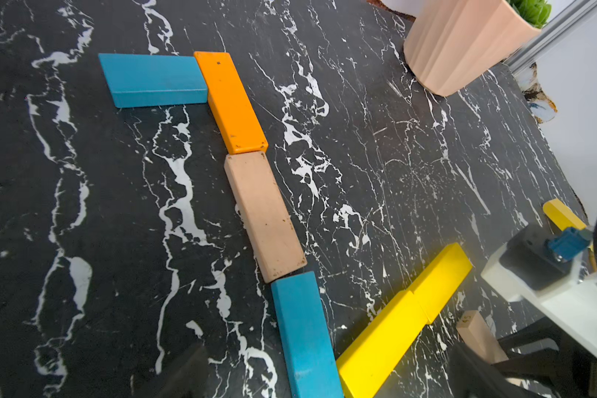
- the long yellow block at 372,356 left or right of hand: Right
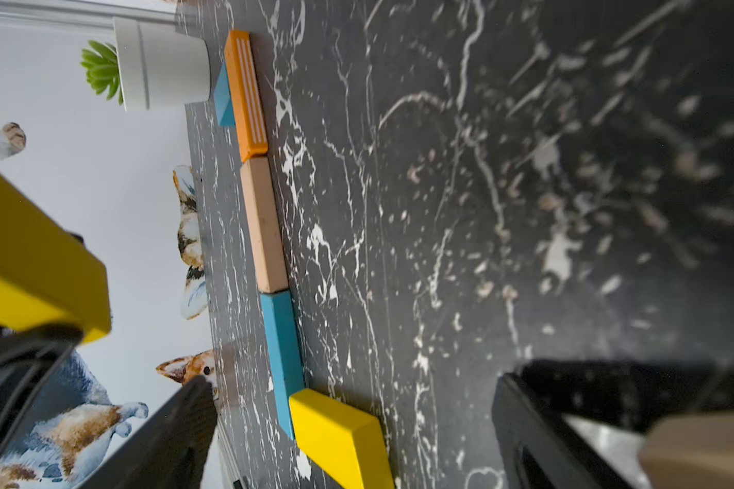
- the orange block at 245,96 left or right of hand: Left
